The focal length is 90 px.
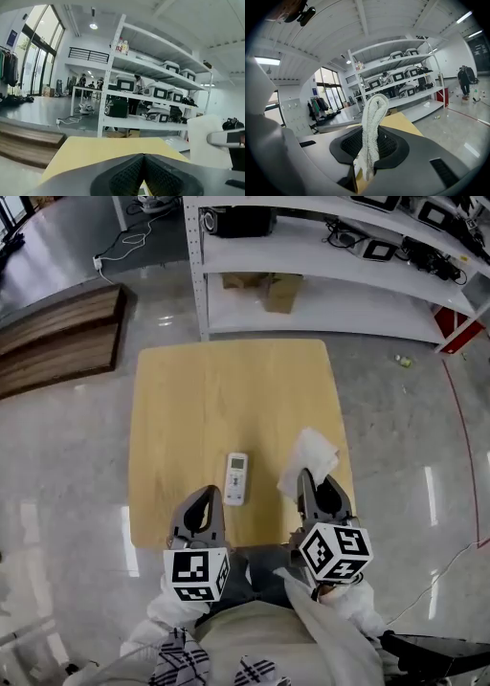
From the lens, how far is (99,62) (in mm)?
6724

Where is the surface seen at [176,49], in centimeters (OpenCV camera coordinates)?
(74.2, -73.2, 112.7)

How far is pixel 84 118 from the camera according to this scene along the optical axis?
2.216 meters

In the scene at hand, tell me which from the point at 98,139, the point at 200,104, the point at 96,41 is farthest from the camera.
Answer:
the point at 96,41

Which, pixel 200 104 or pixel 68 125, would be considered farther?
pixel 200 104

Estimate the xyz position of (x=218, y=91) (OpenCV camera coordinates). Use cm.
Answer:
(499.5, -52.6, 333.1)

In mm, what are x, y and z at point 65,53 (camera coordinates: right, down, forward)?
(-3990, -3071, 5909)

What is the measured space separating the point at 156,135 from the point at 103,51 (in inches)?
266.87

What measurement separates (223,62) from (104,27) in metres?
6.383

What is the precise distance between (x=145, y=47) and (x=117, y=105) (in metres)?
1.041

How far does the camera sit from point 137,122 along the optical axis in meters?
1.259

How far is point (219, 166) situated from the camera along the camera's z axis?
0.260 ft

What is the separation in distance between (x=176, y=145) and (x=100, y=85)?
19.547 ft

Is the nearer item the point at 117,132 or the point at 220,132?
the point at 220,132

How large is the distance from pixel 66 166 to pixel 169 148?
1.675 ft

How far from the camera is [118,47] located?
100.5 centimetres

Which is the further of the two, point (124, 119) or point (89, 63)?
point (89, 63)

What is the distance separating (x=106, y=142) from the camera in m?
0.491

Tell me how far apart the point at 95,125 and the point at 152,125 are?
124.3 cm

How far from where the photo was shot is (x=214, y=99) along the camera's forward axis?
11.376ft

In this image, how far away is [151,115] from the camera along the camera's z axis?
55.75 inches

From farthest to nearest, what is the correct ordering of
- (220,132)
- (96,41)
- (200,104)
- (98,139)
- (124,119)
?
1. (96,41)
2. (200,104)
3. (124,119)
4. (98,139)
5. (220,132)

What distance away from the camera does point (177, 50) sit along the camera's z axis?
117.3cm
